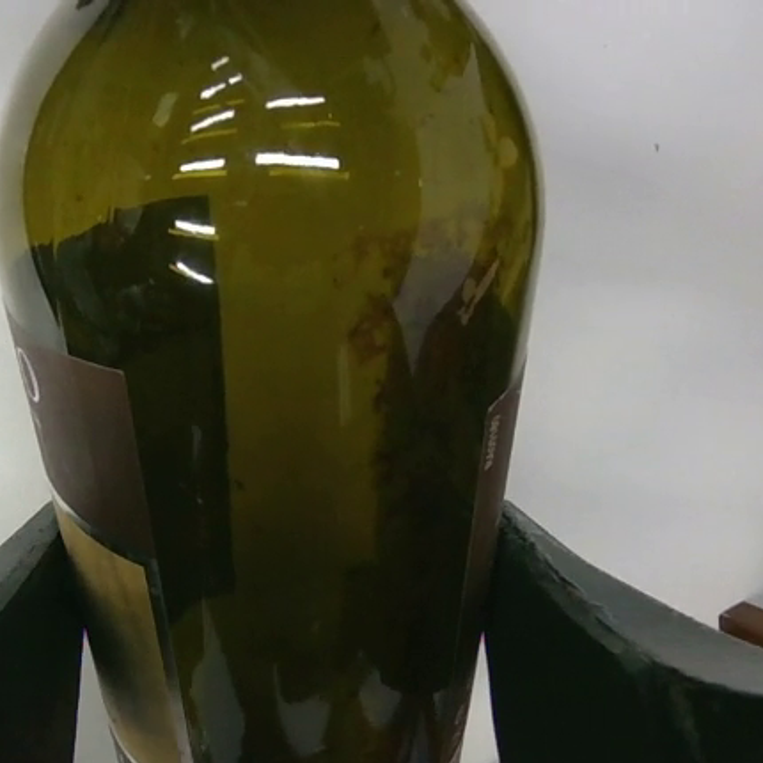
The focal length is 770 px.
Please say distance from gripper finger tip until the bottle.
3.3 inches
